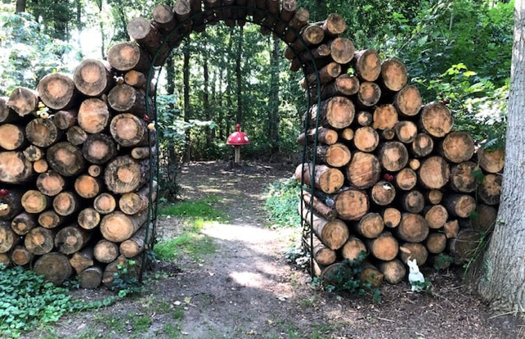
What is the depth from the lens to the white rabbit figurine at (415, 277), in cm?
338.9
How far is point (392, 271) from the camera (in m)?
3.52
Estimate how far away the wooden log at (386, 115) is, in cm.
347.9
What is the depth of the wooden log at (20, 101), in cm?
300.8
